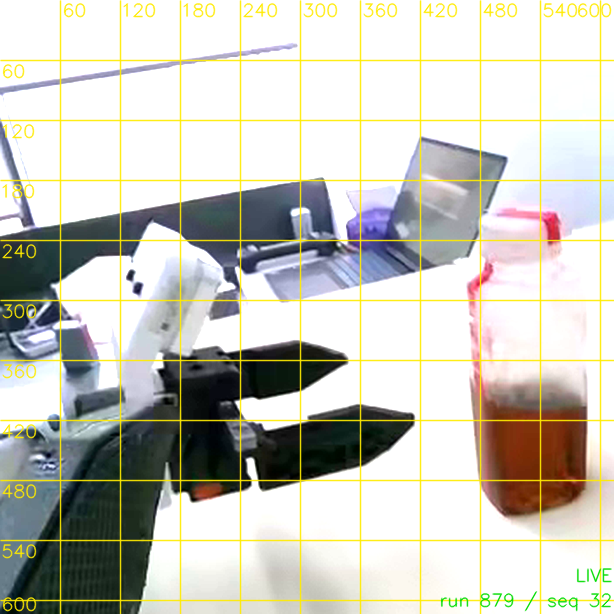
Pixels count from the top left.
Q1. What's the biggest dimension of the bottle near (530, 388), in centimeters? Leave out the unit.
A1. 15.9

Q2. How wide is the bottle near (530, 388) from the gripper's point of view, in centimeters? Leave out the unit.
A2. 5.7

